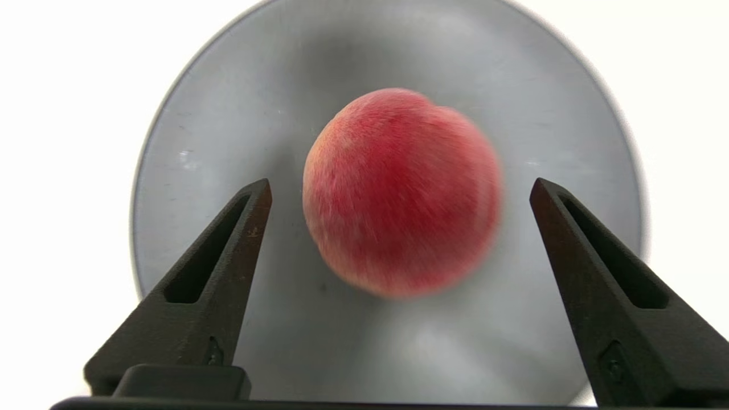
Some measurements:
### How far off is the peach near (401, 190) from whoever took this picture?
0.160 m

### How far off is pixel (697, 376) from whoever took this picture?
0.066 m

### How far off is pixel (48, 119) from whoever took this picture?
0.200 m

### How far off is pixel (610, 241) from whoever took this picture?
0.098 m

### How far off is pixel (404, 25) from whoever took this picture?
0.190 m

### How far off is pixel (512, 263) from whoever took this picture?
0.180 m

